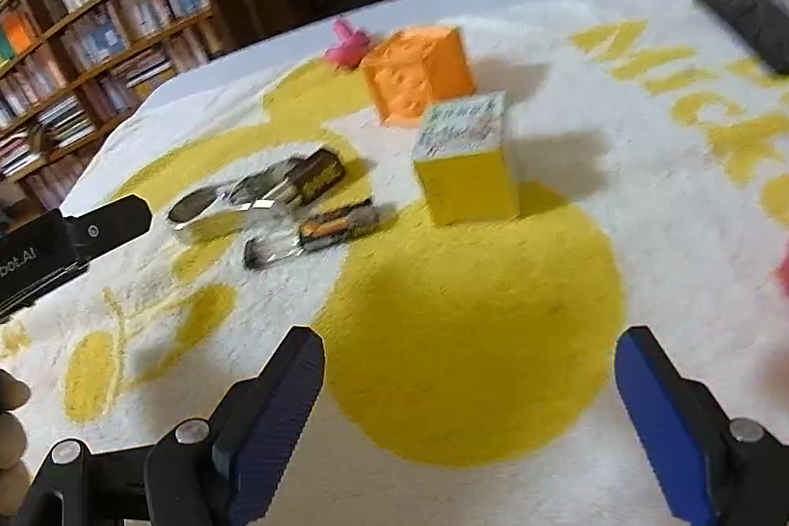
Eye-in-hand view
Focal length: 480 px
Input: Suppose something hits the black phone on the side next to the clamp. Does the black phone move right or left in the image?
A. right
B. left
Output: A
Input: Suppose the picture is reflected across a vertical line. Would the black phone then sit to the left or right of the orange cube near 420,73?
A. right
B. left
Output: B
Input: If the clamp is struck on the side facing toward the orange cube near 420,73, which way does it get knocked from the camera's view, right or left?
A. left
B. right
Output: A
